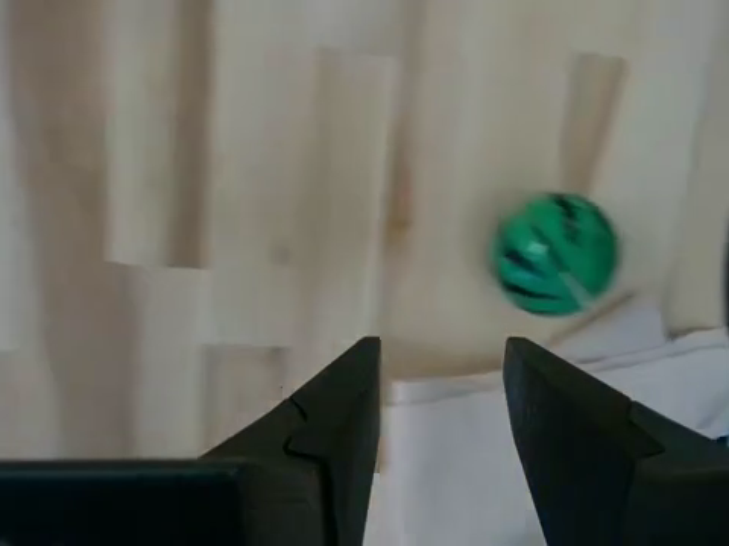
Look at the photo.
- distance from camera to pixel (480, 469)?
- Estimated at 248 millimeters.
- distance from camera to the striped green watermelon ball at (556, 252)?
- Estimated at 212 millimeters.
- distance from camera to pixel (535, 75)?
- Estimated at 253 millimeters.
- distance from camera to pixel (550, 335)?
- Estimated at 284 millimeters.
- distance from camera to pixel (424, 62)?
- Estimated at 246 millimeters.
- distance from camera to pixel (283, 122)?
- Estimated at 244 millimeters.
